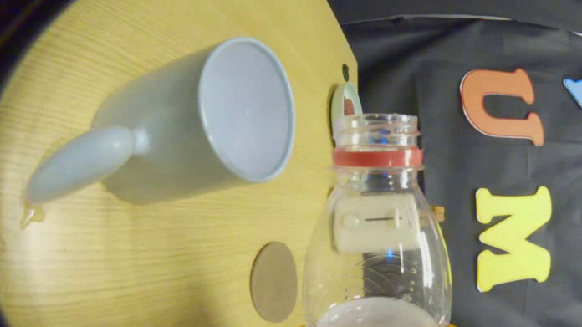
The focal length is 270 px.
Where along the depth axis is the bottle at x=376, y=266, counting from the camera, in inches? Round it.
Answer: Approximately 3 in.
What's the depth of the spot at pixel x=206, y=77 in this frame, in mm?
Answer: Approximately 114 mm.
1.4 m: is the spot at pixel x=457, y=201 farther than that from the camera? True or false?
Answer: False
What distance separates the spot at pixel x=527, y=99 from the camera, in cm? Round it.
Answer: Estimated at 69 cm.
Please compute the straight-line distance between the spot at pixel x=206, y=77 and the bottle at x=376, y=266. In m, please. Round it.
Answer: That's roughly 0.11 m.
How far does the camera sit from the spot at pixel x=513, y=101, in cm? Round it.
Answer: Estimated at 71 cm.
